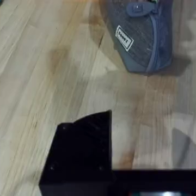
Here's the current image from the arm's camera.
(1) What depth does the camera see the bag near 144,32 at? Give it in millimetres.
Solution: I'd say 268 mm.
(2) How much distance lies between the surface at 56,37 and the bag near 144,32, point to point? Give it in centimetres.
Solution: 16.2 cm or so.
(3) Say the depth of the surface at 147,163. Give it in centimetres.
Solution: Its depth is about 26.6 cm.
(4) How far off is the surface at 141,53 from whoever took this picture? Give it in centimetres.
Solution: Roughly 28.5 cm from the viewpoint.
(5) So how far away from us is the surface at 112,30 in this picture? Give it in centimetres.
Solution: The depth is 35.9 cm.
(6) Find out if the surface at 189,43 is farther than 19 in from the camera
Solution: Nope
